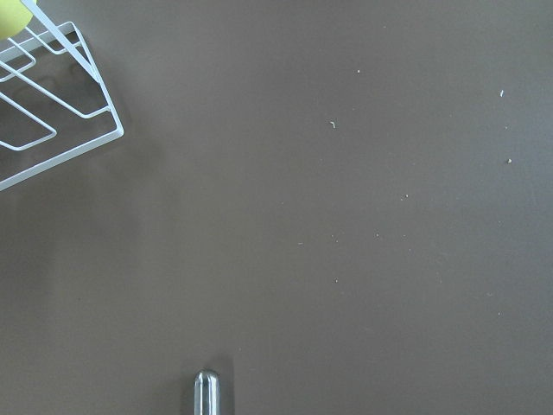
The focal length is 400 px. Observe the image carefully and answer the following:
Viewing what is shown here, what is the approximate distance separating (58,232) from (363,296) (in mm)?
300

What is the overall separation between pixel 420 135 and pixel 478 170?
0.218 feet

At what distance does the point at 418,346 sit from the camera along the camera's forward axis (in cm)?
37.1

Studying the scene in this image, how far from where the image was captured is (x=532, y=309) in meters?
0.376

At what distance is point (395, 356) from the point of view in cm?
36.9

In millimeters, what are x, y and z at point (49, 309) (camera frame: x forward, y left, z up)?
(377, 214, -94)

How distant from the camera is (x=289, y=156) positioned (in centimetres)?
40.1

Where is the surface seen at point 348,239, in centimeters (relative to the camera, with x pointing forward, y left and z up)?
(38.7, -6.9, -2.8)

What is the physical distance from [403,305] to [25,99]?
0.429 metres

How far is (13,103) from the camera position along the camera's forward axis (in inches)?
13.00

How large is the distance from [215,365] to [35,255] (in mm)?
202

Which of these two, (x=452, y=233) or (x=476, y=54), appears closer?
(x=452, y=233)

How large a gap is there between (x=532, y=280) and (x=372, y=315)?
156mm

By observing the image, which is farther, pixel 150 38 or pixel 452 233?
pixel 150 38

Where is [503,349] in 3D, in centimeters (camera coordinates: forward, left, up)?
(37.0, -20.9, -12.9)

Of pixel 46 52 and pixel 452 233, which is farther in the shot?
pixel 46 52

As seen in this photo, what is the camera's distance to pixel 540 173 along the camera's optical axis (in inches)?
15.63

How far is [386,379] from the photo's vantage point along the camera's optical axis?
36.6 cm

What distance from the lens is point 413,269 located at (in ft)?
1.255

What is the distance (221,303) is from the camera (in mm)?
378

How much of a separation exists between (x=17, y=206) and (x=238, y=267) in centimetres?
22.6
